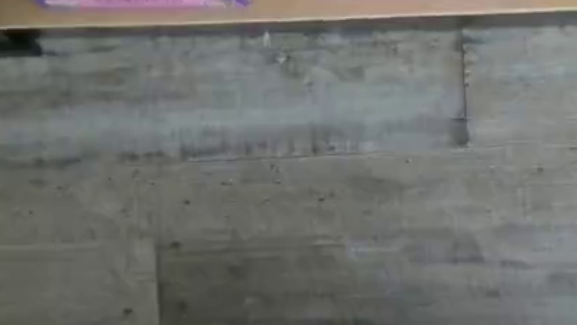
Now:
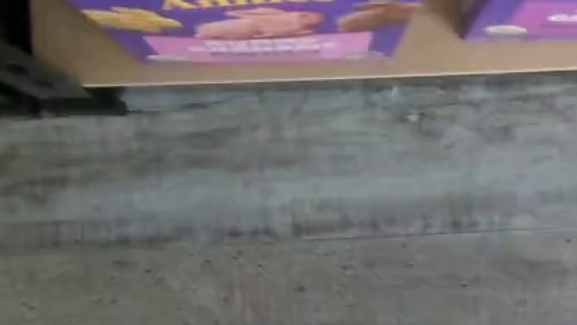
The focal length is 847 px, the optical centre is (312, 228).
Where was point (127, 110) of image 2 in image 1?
[41, 52]
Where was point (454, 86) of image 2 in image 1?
[315, 34]
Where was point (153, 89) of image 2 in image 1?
[63, 35]
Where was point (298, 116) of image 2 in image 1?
[186, 58]
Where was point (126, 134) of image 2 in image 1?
[41, 72]
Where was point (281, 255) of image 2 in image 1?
[171, 174]
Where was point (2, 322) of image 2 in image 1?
out of view
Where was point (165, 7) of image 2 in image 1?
out of view
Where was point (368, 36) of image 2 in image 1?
out of view
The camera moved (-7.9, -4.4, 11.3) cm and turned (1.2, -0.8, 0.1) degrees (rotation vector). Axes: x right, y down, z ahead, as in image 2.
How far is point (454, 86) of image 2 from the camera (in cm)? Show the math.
In image 1: (315, 34)
Lens distortion: small
Corrected for the turn = (315, 34) rotated by (-1.2, 0.8, -0.1) degrees = (326, 53)
Disparity in x = 326 - 454 = -128 px
Pixels from centre = 326 - 312 = 14 px
Depth = (focal length * move right - pixels from centre * move ahead) / disparity = (847 * (-7.9) - 14 * 11.3) / (-128) = (-6691.3 - 158.2) / (-128) = -6849.5 / (-128) = 53.5 cm
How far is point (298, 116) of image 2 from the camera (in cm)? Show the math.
In image 1: (186, 58)
Lens distortion: small
Corrected for the turn = (186, 58) rotated by (-1.2, 0.8, -0.1) degrees = (198, 77)
Disparity in x = 198 - 298 = -100 px
Pixels from centre = 198 - 312 = -114 px
Depth = (focal length * move right - pixels from centre * move ahead) / disparity = (847 * (-7.9) - (-114) * 11.3) / (-100) = (-6691.3 - (-1288.2)) / (-100) = -5403.1 / (-100) = 54.0 cm
